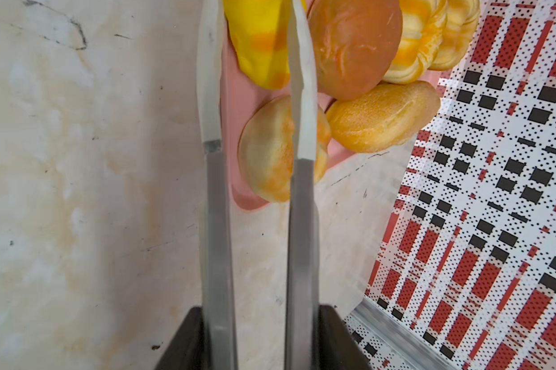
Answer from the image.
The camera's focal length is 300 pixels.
A scan reads the image's pixels row by row starting from the bottom. Which does it reach first, the small bun near 267,155 or the brown bun near 356,16? Answer: the small bun
After rotating the image a quarter turn to the left, would the brown bun near 356,16 sit below or above the small bun near 267,155? Answer: above
A scanner reads this picture one horizontal line at a time, beginning with the bottom line. Which of the brown bun near 356,16 or the small bun near 267,155 does it reach first? Answer: the small bun
